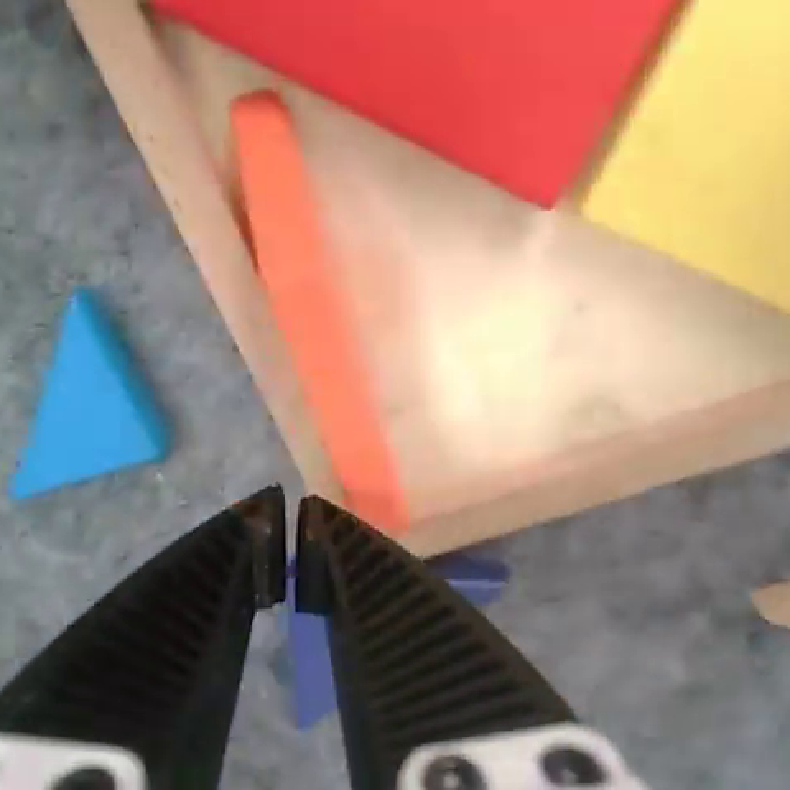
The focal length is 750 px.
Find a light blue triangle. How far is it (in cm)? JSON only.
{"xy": [97, 423], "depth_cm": 14.2}
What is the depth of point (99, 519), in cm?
16.3
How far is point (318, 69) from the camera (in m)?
0.113
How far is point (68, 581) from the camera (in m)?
0.171
